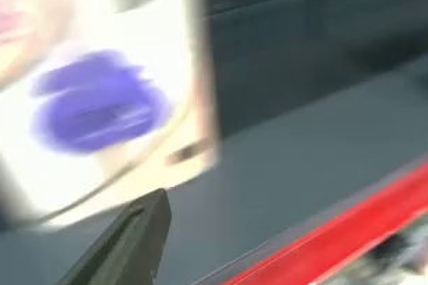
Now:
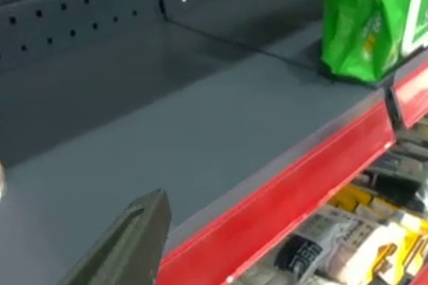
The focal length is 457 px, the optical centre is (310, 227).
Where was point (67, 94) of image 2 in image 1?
[243, 90]
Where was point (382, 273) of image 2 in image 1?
out of view
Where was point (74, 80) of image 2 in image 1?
[247, 79]
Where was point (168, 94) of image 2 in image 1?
[322, 98]
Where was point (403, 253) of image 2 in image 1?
out of view
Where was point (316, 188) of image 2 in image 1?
out of view
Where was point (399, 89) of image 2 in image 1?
out of view
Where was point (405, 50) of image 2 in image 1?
out of view
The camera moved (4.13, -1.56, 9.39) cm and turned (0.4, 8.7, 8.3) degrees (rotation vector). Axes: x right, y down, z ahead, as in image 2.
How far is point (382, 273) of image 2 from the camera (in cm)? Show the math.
Same point in image 1: out of view, so can't triangulate
Depth ≈ 76.7 cm
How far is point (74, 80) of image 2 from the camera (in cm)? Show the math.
Same point in image 1: (247, 79)
Lens distortion: small
With the camera's turn undone = (247, 79) rotated by (-0.4, -8.7, -8.3) degrees = (153, 93)
Shift in x = 153 − 74 = 79 px
Pixels from centre = 153 − 310 = -157 px
Depth = (focal length × move right − pixels from centre × move ahead) ÷ shift = (457 × 4.13 − (-157) × 9.39) ÷ 79 = (1887.41 − (-1474.23)) ÷ 79 = 3361.64 ÷ 79 = 42.6 cm
